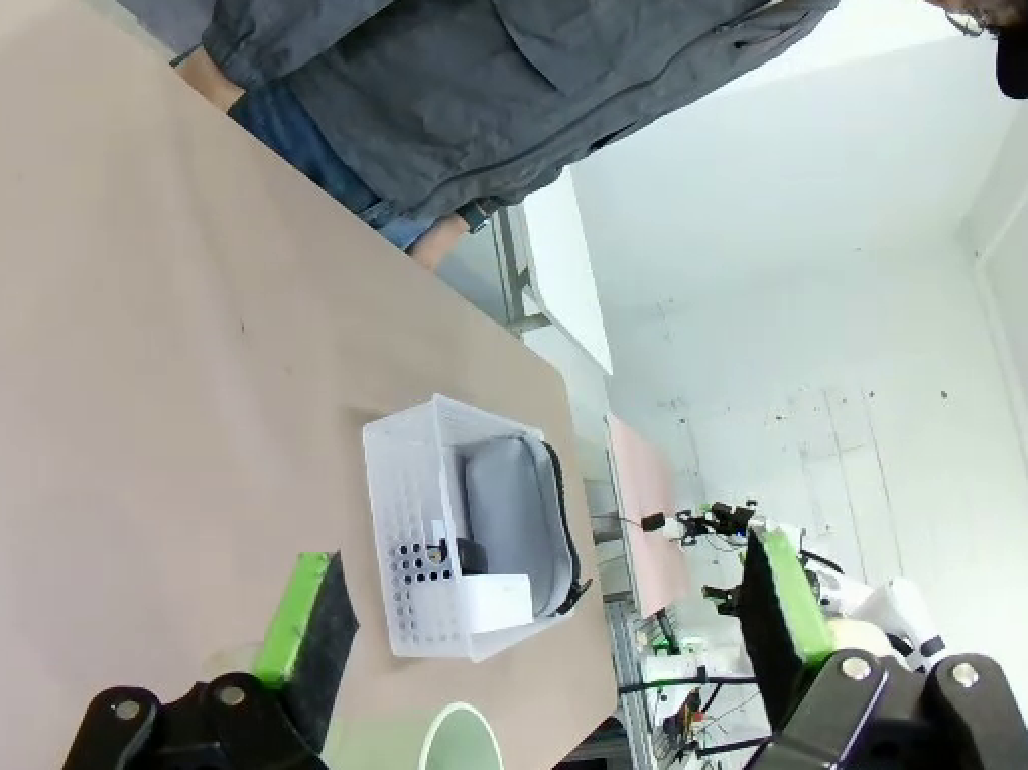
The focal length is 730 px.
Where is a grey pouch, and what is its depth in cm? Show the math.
Location: (515, 496)
Edges: (500, 439), (544, 614)
Apparent size = √((544 - 500)² + (614 - 439)²) = 180 px
Real size ≈ 18.4 cm
Distance from the camera = focal length · real size / apparent size = 730 · 18.4 / 180 = 74.6 cm
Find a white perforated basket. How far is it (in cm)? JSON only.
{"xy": [416, 446], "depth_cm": 57.2}
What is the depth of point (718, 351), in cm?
378.7
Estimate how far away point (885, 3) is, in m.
2.128
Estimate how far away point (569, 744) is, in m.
0.862
